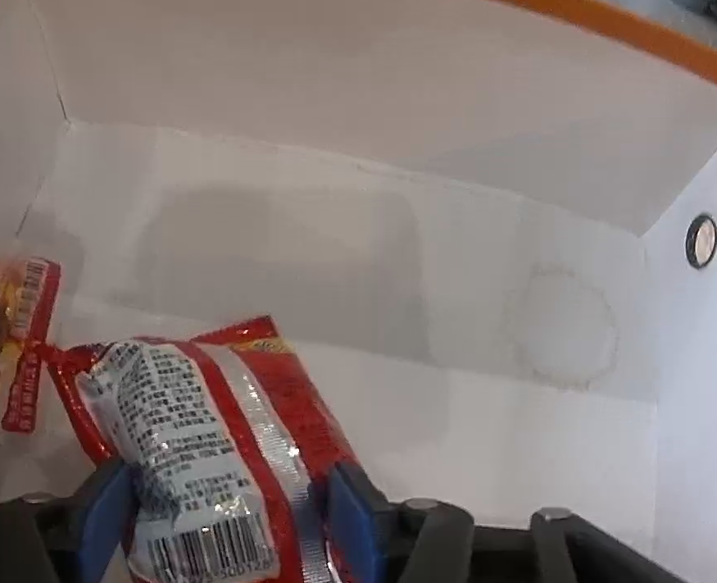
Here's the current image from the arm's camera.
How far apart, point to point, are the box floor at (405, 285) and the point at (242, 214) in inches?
2.9
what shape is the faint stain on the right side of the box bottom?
Roughly a round ring
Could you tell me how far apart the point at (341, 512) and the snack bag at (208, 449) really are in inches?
1.3
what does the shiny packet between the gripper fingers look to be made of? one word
Plastic
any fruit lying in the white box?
No, no fruit in it
